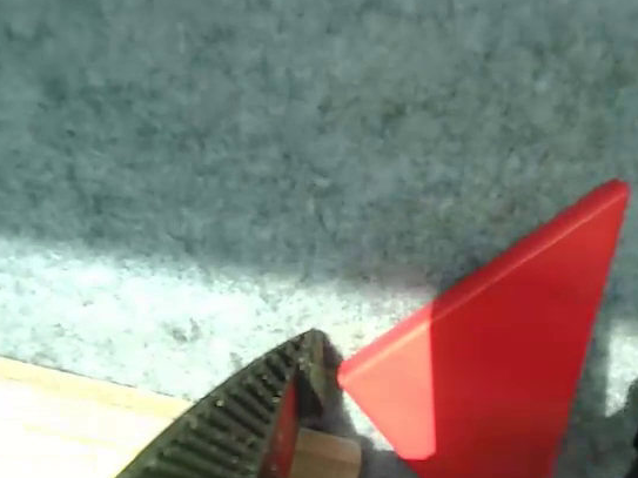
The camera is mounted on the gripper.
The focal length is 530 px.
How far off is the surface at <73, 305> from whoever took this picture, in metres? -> 0.121 metres, roughly.
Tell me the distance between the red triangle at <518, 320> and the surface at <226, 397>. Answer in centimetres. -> I get 5.7 centimetres.
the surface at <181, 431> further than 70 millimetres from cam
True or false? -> True.
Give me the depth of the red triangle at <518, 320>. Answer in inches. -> 4.0 inches.
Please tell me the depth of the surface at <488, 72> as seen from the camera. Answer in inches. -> That's 3.9 inches.
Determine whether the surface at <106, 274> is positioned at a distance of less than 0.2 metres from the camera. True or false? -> True.
